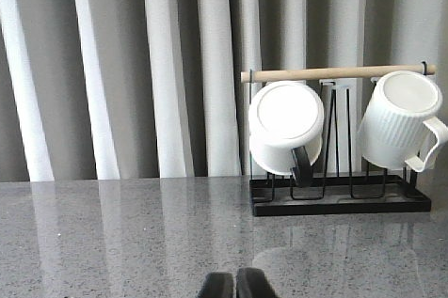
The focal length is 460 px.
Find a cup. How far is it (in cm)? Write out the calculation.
Pixel: (406, 101)
Endpoints: (390, 168), (426, 77)
Apparent size = sqrt((426 - 390)^2 + (168 - 77)^2) = 98 px
Real size ≈ 11.6 cm
Depth = focal length * real size / apparent size = 460 * 11.6 / 98 = 54.4 cm
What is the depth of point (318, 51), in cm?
75.4
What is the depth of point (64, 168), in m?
0.805
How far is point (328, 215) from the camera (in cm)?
57.9
